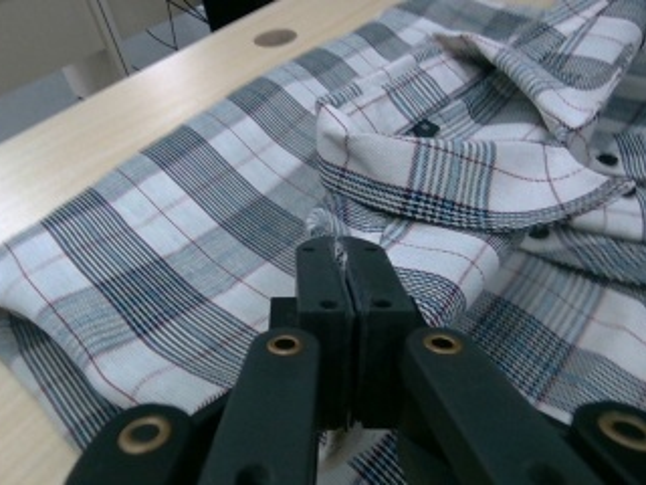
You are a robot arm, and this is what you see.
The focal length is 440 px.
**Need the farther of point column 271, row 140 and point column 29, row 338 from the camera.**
The more distant is point column 271, row 140.

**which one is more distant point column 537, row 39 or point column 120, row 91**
Point column 120, row 91 is deeper.

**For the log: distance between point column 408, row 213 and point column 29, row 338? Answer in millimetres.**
Around 207 millimetres.

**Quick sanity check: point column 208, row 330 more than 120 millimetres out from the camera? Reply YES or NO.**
YES

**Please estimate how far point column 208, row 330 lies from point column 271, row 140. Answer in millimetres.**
~146 millimetres

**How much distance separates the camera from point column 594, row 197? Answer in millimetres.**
The camera is 232 millimetres from point column 594, row 197.

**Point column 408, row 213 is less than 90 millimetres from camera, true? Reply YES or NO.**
NO

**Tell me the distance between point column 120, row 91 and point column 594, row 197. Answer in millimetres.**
Close to 417 millimetres.

